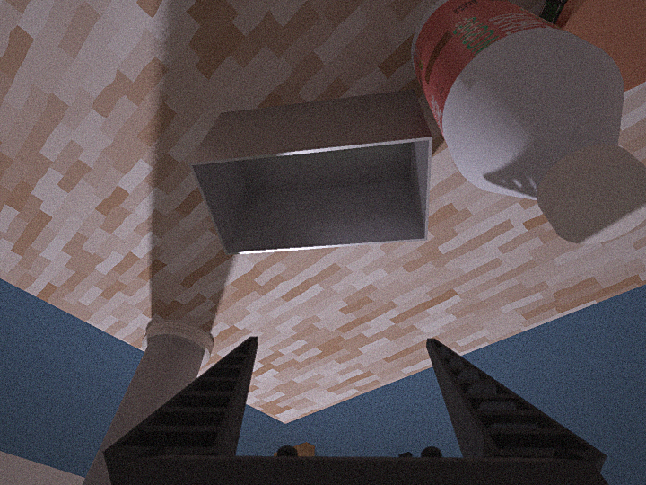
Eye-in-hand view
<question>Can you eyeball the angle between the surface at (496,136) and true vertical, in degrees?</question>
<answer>29 deg</answer>
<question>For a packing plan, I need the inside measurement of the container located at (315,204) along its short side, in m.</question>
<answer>0.08 m</answer>
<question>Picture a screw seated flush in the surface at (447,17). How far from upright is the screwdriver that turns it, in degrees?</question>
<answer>90 deg</answer>
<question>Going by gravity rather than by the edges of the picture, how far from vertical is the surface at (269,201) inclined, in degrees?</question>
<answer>0 deg</answer>
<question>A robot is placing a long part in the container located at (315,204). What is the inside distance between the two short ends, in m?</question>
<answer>0.15 m</answer>
